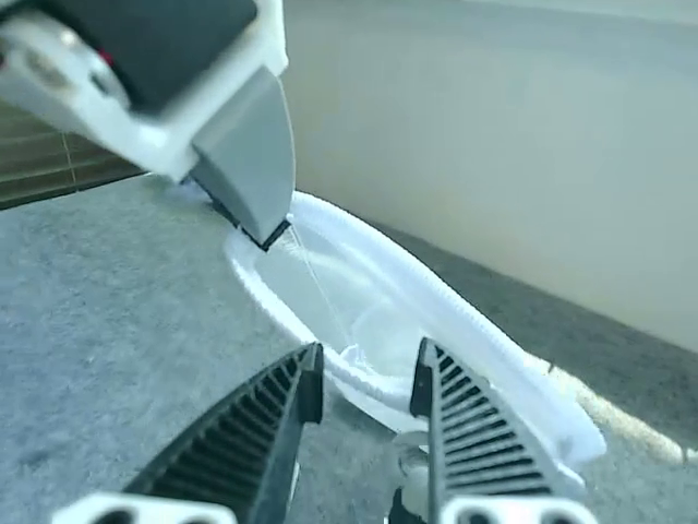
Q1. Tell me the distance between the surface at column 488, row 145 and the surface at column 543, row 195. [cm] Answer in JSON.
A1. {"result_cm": 6.8}

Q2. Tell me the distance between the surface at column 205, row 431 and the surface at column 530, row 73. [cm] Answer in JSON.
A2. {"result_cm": 39.8}

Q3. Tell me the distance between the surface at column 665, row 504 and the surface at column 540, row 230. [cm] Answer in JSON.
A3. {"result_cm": 24.1}

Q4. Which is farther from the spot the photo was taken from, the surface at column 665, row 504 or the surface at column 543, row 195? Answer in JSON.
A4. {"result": "surface at column 543, row 195"}

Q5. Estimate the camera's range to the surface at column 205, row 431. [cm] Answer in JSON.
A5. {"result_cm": 9.1}

